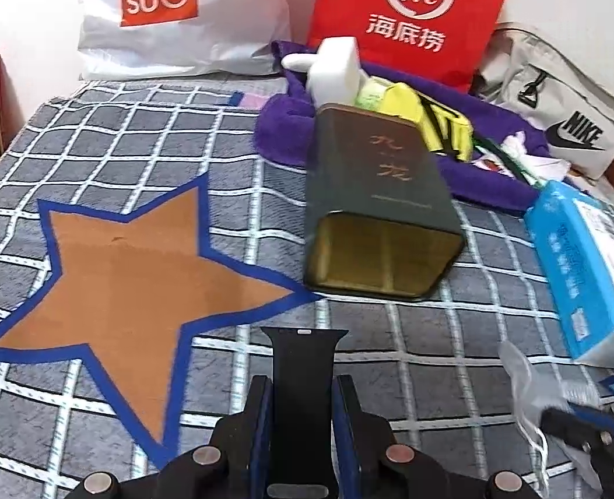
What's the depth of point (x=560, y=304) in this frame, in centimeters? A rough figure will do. roughly 24 cm
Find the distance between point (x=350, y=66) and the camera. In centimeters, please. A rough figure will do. roughly 29 cm
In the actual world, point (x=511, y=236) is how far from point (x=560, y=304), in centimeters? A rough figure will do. roughly 8 cm
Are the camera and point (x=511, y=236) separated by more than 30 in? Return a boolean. false
